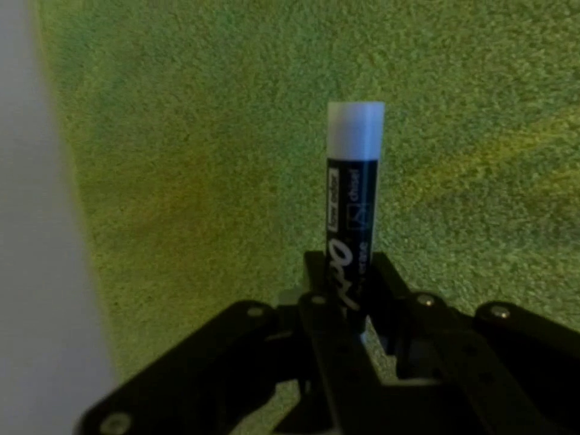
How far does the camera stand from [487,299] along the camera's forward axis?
19.1 centimetres

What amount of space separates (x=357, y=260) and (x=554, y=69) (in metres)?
0.099

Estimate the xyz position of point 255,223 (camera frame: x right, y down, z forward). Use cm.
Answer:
(-1.8, 0.3, 22.0)

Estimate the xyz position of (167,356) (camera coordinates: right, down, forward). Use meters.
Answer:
(-0.028, 0.032, 0.100)

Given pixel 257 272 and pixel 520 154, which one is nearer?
pixel 520 154

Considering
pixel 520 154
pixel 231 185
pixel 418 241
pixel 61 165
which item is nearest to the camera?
pixel 520 154

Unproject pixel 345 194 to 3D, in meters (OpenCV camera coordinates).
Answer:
(0.018, -0.007, 0.144)

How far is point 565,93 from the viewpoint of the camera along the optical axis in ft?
0.540

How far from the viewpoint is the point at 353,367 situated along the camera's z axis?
9.2cm

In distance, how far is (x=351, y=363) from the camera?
93 mm

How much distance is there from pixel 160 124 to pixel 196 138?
0.022m

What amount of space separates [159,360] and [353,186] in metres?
0.079

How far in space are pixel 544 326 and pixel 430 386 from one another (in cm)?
4.2

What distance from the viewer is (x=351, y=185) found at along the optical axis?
14.3cm

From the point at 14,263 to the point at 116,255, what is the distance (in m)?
0.092

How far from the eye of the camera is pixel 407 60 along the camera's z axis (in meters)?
0.180

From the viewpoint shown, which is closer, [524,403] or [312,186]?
[524,403]

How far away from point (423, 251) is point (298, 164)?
67 mm

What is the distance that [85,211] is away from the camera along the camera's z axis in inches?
10.14

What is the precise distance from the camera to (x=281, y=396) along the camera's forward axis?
24.1cm

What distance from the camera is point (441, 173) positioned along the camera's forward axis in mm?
185

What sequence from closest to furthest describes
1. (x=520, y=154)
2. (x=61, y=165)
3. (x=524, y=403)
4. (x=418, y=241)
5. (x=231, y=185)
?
1. (x=524, y=403)
2. (x=520, y=154)
3. (x=418, y=241)
4. (x=231, y=185)
5. (x=61, y=165)

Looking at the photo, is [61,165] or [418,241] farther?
[61,165]
